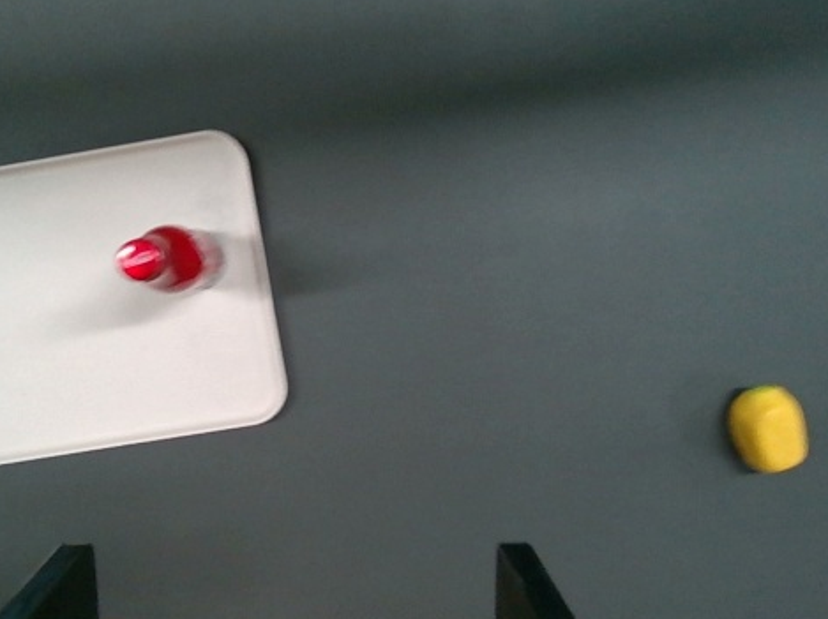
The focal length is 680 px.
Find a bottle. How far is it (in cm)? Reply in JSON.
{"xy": [166, 261], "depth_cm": 46.2}
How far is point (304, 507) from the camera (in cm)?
63.3
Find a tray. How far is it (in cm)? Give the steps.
Pixel: (7, 358)
Edges: (35, 162), (86, 450)
Span in pixels = √((86 − 35)² + (450 − 162)²) = 292 px
Actual span ≈ 26.5 cm
Distance = focal length × actual span / span in pixels = 680 × 26.5 / 292 = 61.7 cm
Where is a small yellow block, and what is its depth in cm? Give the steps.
Pixel: (768, 431)
Edges: (759, 387), (773, 474)
Span in pixels = √((773 − 759)² + (474 − 387)²) = 88 px
Actual span ≈ 7.8 cm
Distance = focal length × actual span / span in pixels = 680 × 7.8 / 88 = 60.3 cm
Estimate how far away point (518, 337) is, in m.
0.619
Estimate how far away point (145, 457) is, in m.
0.629
